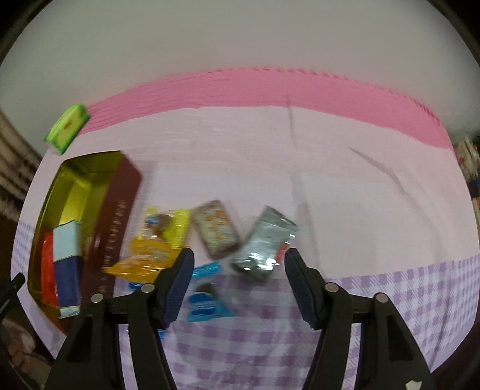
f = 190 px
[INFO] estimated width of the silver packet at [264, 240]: 2.9 cm
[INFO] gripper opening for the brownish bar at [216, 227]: 3.2 cm
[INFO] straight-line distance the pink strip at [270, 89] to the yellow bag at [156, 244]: 30.9 cm
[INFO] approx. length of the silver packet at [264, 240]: 5.9 cm
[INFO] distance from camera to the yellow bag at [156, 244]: 16.3 cm
